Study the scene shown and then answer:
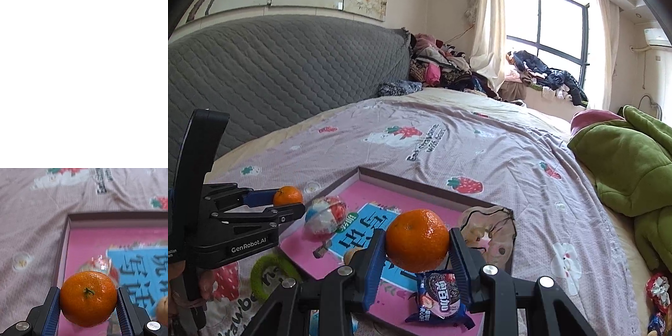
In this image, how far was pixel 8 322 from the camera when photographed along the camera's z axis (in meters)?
0.189

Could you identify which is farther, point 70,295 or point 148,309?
point 148,309

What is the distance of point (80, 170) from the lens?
467 millimetres

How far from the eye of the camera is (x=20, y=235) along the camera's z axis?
0.293 m

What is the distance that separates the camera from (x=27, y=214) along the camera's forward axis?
336 mm

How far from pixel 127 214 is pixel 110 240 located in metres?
0.056

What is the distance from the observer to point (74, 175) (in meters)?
0.442

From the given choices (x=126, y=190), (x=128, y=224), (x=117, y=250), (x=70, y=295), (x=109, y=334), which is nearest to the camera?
(x=70, y=295)

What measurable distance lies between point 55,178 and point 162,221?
295 millimetres

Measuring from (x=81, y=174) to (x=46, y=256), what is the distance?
0.288m

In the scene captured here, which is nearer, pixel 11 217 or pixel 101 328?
pixel 101 328

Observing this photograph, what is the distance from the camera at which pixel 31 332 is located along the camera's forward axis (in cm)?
7.7

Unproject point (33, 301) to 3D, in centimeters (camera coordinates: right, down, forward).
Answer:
(-6.3, 6.2, 21.0)

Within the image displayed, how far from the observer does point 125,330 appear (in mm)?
86

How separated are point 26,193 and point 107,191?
0.190 m

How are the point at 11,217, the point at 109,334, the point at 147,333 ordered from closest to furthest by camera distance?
the point at 147,333 < the point at 109,334 < the point at 11,217

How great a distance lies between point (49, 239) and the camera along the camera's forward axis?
283 mm

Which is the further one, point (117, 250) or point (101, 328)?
point (117, 250)

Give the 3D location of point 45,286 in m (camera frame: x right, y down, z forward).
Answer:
(-0.051, 0.045, 0.225)

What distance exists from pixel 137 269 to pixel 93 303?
147 millimetres

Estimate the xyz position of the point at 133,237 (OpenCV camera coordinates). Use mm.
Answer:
(79, -22, 277)

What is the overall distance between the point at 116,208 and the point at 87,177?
0.151 metres

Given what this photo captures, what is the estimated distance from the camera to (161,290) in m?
0.205
